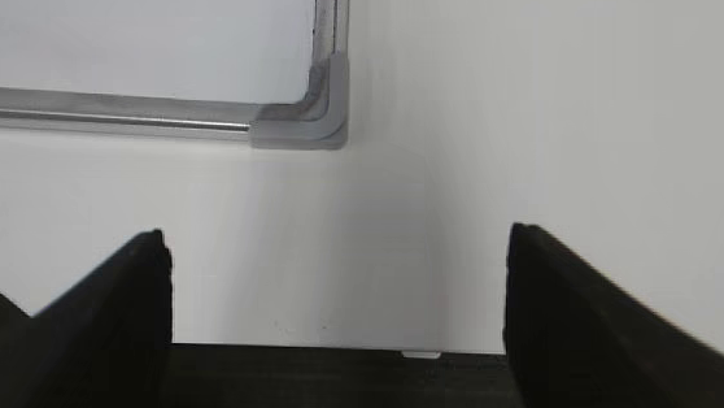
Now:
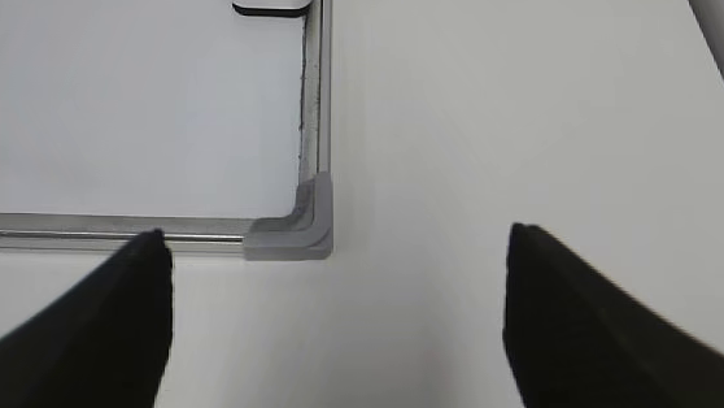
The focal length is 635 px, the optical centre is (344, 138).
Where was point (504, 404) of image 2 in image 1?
hidden
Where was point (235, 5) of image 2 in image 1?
out of view
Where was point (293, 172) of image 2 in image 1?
[307, 47]
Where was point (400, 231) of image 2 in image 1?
[423, 122]
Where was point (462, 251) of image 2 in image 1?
[490, 146]
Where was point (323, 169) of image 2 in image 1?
[340, 48]
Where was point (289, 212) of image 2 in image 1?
[301, 98]
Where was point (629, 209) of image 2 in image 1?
[682, 104]
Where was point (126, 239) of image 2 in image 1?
[120, 122]
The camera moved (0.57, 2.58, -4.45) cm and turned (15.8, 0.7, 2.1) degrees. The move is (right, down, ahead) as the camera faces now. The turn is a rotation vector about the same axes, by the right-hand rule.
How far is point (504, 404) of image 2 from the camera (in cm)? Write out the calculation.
Match in image 1: hidden, so can't triangulate
Depth by eye: about 30.7 cm
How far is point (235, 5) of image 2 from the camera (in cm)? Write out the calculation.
Match in image 1: out of view, so can't triangulate
Depth by eye: about 44.2 cm
